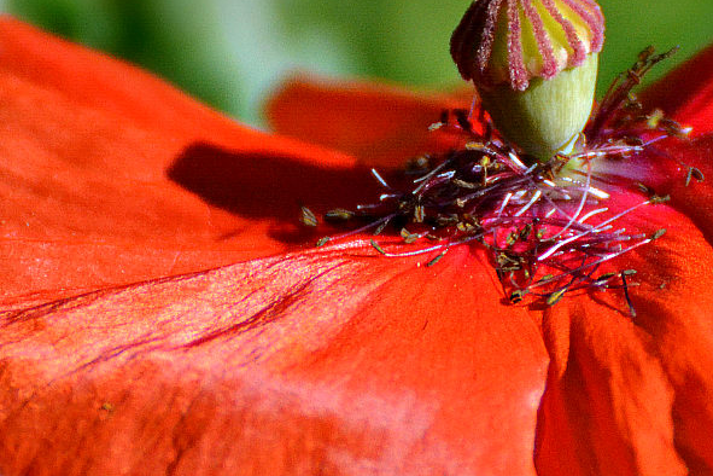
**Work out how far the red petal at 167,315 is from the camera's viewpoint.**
116 millimetres

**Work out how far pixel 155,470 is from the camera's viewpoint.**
106 millimetres

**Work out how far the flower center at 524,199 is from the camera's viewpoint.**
134 millimetres

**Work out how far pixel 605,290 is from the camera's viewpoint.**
121 millimetres

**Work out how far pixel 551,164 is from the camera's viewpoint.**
133 millimetres

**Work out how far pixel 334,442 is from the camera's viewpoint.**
107 millimetres

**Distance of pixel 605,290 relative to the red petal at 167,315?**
25 millimetres

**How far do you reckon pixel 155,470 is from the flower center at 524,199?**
36 millimetres

